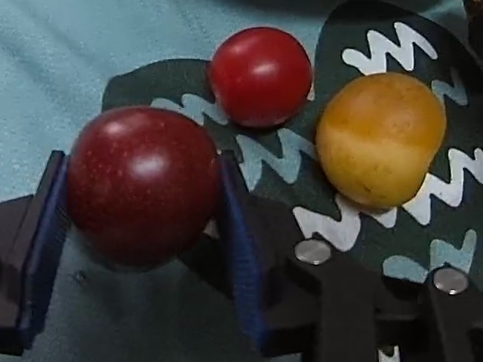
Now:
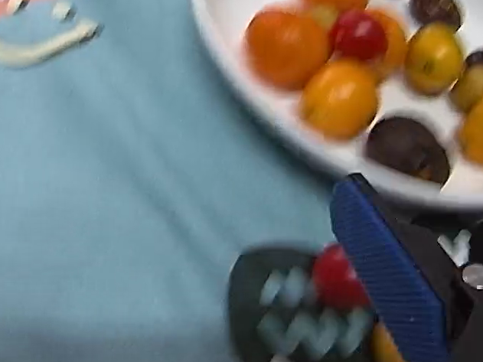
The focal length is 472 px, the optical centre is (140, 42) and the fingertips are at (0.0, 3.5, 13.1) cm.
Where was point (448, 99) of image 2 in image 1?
out of view
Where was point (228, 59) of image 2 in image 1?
out of view
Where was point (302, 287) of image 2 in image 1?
[205, 105]
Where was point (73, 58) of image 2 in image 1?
out of view
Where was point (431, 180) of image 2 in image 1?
out of view
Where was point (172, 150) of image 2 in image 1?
out of view
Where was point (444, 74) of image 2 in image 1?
out of view
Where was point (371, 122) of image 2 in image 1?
out of view
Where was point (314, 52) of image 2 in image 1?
out of view
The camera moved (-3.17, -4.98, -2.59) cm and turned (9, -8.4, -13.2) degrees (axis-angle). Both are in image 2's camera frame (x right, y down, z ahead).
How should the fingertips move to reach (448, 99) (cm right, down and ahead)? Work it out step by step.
Same point in image 1: out of view, so can't triangulate
Estimated depth ≈ 23.5 cm
Right of the camera ≈ 18.3 cm
Down from the camera ≈ 3.4 cm
From the fingertips = (right, down, depth) - fingertips = (18.3, 3.4, 23.5) - (0.0, 3.5, 13.1) = (18.3, -0.1, 10.4) cm
Between the fingers? no
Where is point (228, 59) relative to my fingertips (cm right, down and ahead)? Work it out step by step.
Same point in image 1: out of view, so can't triangulate
Estimated depth ≈ 20.7 cm
Right of the camera = (x - centre x) * depth / focal length = (228 - 140) * 20.7 / 472 = 3.9 cm
Down from the camera = (y - centre y) * depth / focal length = (59 - 42) * 20.7 / 472 = 0.7 cm
From the fingertips = (right, down, depth) - fingertips = (3.9, 0.7, 20.7) - (0.0, 3.5, 13.1) = (3.9, -2.8, 7.6) cm
Between the fingers? no
